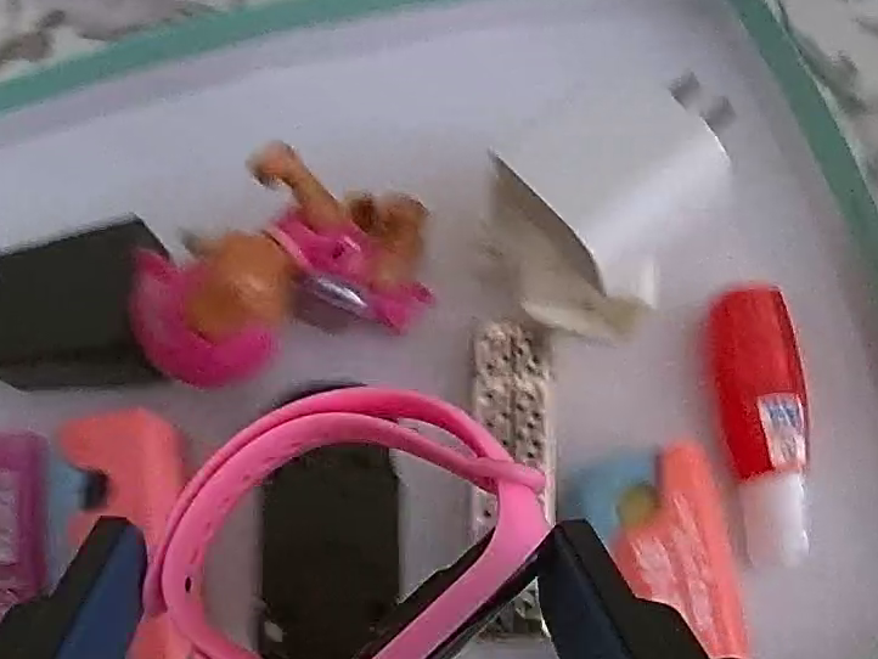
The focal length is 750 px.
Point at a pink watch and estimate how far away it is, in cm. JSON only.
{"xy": [426, 630], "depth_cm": 10.4}
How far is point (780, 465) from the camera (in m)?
0.16
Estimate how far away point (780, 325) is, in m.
0.17
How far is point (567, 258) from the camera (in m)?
0.18
